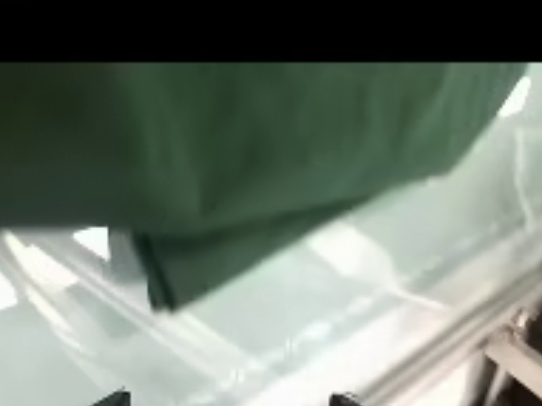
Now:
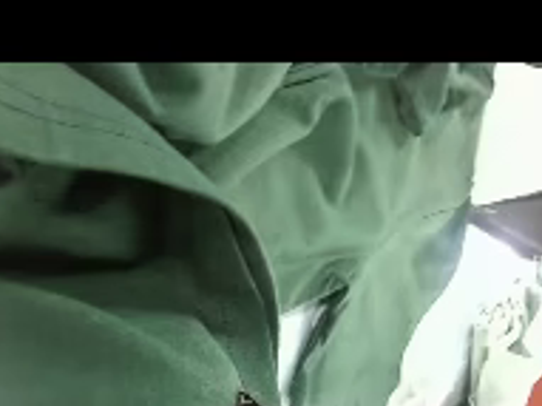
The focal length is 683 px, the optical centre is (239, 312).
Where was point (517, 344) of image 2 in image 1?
out of view
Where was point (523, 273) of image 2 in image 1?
out of view
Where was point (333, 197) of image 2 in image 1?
out of view
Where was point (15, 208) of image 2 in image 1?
out of view
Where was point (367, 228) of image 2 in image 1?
out of view
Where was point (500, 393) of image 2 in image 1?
out of view
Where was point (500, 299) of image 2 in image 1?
out of view
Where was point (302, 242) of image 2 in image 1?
out of view
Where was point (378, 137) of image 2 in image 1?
out of view
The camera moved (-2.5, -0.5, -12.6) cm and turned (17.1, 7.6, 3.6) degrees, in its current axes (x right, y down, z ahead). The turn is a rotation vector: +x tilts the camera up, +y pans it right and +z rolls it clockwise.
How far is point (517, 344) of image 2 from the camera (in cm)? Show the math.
Match in image 1: out of view, so can't triangulate
Depth by eye ≈ 71.7 cm
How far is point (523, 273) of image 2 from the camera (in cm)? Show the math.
Match in image 1: out of view, so can't triangulate
Depth by eye ≈ 82.8 cm
